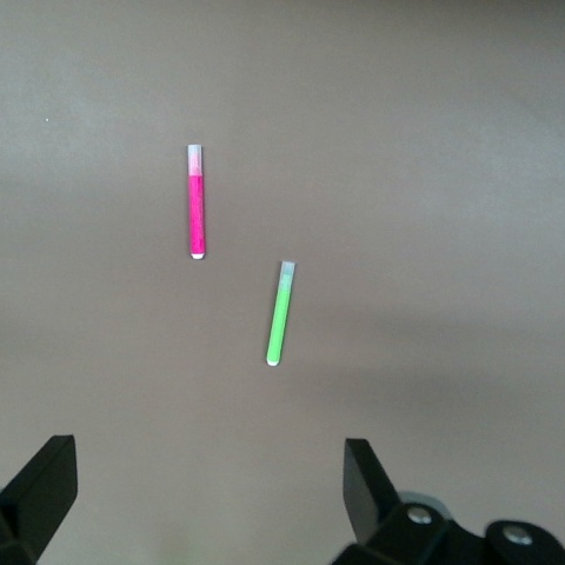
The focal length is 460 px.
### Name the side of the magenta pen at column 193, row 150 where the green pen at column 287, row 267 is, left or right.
right

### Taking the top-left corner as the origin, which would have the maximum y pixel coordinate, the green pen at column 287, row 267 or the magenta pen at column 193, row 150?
the green pen

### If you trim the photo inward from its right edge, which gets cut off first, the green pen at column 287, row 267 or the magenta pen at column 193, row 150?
the green pen

